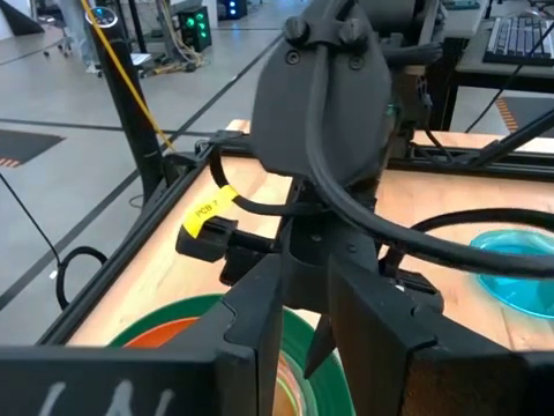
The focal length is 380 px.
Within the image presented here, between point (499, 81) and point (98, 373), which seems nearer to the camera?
point (98, 373)

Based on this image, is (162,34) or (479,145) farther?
(162,34)

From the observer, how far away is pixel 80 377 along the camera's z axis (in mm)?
34

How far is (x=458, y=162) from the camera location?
684 millimetres

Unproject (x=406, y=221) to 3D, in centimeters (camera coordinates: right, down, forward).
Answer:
(20.3, 2.1, 58.9)

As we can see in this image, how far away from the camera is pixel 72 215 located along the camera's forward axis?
2173mm

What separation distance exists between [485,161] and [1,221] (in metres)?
2.518

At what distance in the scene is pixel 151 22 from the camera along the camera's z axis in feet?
16.506

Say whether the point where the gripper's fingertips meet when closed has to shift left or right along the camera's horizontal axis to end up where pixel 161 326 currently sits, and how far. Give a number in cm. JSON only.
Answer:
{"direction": "left", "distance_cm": 12.8}

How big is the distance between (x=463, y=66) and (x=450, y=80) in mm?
46

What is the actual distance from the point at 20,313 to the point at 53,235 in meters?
0.545

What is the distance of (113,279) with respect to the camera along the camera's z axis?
0.510 metres

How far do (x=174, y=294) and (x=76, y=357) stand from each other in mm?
480

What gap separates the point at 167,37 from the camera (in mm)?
4797

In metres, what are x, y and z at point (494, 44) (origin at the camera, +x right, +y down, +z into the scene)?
(0.604, -0.454, 1.044)

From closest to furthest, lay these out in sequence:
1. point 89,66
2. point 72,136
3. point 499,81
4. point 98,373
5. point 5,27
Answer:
point 98,373
point 499,81
point 72,136
point 89,66
point 5,27

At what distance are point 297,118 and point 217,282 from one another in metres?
0.378

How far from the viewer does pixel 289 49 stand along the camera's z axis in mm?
164

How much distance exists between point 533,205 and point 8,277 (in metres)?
2.112

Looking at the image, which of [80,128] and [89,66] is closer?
[80,128]

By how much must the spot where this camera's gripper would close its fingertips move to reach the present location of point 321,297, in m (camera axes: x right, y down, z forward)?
(0.014, 0.026, 0.083)

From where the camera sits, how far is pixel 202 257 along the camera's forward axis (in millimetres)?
246

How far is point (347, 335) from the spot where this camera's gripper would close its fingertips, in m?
0.026

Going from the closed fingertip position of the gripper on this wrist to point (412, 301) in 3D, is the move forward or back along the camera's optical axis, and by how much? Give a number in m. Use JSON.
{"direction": "back", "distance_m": 0.036}

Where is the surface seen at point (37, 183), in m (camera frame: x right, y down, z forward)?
(-1.629, -0.168, 2.500)

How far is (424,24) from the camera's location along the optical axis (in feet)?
0.700

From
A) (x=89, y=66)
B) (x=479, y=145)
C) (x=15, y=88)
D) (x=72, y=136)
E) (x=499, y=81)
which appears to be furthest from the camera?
(x=89, y=66)
